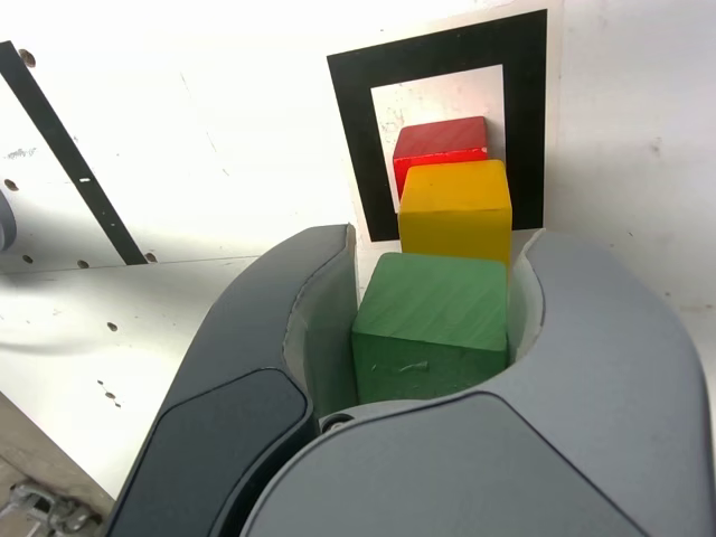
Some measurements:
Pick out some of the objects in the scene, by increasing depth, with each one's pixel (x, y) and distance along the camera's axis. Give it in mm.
- yellow wooden block: [463, 209]; 155 mm
- red wooden block: [453, 141]; 193 mm

